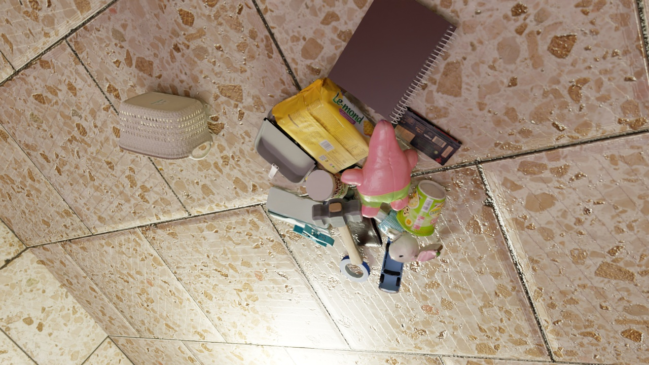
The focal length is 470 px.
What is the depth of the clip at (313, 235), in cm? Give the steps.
Endpoints: (294, 225), (333, 245)
Actual size ≈ 12.4 cm
Size in pixels = √((333 − 294)² + (245 − 225)²) = 44 px
Depth = focal length × actual size / size in pixels = 470 × 12.4 / 44 = 132.5 cm
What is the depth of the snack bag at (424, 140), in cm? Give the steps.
Endpoints: (400, 117), (454, 153)
Actual size ≈ 14.5 cm
Size in pixels = √((454 − 400)² + (153 − 117)²) = 65 px
Depth = focal length × actual size / size in pixels = 470 × 14.5 / 65 = 104.8 cm
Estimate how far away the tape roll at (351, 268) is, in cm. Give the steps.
Endpoints: (339, 264), (369, 275)
Actual size ≈ 9.4 cm
Size in pixels = √((369 − 339)² + (275 − 264)²) = 32 px
Depth = focal length × actual size / size in pixels = 470 × 9.4 / 32 = 138.1 cm
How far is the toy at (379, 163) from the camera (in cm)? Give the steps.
Endpoints: (409, 148), (362, 216)
Actual size ≈ 18.2 cm
Size in pixels = √((409 − 362)² + (216 − 148)²) = 83 px
Depth = focal length × actual size / size in pixels = 470 × 18.2 / 83 = 103.1 cm
